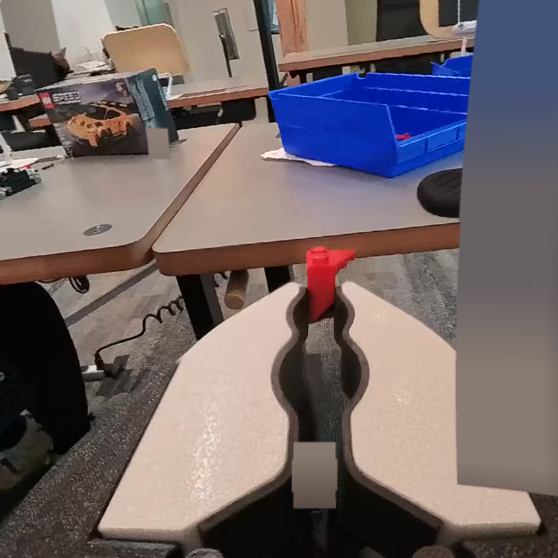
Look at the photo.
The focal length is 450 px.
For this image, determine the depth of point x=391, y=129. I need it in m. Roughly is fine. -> Seen from the camera, point x=391, y=129 lies at a depth of 0.60 m.
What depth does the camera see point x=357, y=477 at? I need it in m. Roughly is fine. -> Point x=357, y=477 appears at a camera distance of 0.07 m.
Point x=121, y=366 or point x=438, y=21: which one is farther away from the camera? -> Between point x=438, y=21 and point x=121, y=366, the one that lies farther from the camera is point x=121, y=366.
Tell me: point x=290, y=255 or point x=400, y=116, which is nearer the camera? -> In this photo, of point x=290, y=255 and point x=400, y=116, the one closer to the camera is point x=290, y=255.
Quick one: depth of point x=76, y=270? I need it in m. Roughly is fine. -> The z-distance from the camera to point x=76, y=270 is 0.56 m.
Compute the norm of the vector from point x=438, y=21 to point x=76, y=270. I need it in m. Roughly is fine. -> The 3D distance between point x=438, y=21 and point x=76, y=270 comes to 0.88 m.
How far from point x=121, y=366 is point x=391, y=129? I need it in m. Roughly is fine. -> Going straight from point x=391, y=129 to point x=121, y=366 covers 1.28 m.
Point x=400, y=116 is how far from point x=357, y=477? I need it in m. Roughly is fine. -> Point x=357, y=477 and point x=400, y=116 sit about 0.86 m from each other.
